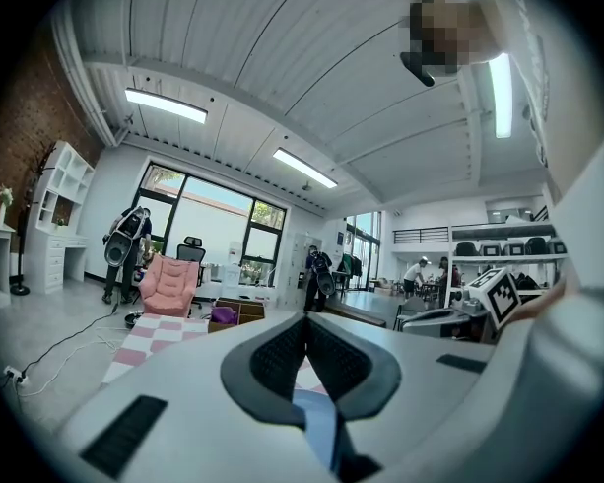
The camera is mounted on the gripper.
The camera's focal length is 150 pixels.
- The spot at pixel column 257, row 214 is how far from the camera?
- about 3.78 m
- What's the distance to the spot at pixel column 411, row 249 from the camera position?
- about 4.84 m
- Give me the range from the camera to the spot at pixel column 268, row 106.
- about 1.46 m
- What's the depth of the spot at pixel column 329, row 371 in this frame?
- about 0.07 m
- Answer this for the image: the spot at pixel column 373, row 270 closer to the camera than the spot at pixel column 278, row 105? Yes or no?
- no
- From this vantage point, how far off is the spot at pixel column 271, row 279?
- about 3.95 m
